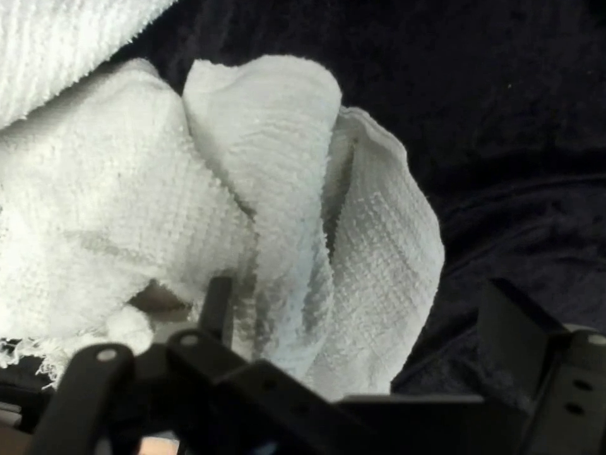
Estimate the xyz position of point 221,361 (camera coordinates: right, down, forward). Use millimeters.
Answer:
(-19, 31, 104)

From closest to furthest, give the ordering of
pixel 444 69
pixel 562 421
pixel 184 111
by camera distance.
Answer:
1. pixel 562 421
2. pixel 184 111
3. pixel 444 69

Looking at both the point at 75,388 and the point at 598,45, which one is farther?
the point at 598,45

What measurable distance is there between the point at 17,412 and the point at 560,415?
2.788 ft

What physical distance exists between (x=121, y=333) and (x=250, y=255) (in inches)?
3.85

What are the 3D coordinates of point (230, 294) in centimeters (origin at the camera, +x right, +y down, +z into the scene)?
(-2.3, 2.1, 14.4)

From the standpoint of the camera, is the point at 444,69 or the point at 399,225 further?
the point at 444,69

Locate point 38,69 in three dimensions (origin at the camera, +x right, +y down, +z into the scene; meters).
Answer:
(-0.101, -0.061, 0.171)

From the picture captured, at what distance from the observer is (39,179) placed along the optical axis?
0.682 feet

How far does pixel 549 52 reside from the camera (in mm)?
250

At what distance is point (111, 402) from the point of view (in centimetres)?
9.0

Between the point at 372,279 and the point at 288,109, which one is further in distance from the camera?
the point at 372,279

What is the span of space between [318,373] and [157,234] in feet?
0.346

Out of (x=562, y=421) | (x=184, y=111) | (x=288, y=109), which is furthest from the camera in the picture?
(x=184, y=111)

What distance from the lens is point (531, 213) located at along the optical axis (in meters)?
0.280

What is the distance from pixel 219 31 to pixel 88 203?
4.07 inches

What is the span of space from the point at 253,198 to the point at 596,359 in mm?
106

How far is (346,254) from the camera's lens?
21.3cm

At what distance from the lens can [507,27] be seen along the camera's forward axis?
242mm

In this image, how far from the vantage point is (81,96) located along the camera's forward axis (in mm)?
205

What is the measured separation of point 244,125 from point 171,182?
37mm

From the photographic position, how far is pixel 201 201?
0.564ft

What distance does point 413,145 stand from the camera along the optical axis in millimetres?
257
